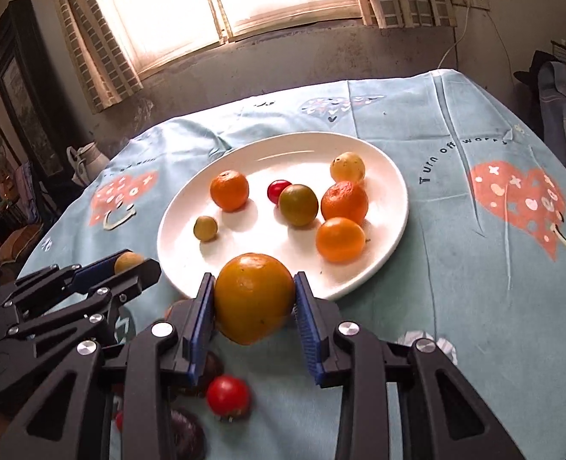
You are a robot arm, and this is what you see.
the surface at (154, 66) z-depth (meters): 0.925
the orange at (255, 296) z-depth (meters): 0.101
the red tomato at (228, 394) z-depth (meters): 0.143
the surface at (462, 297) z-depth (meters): 0.156
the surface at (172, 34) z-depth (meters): 0.846
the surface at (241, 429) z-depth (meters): 0.142
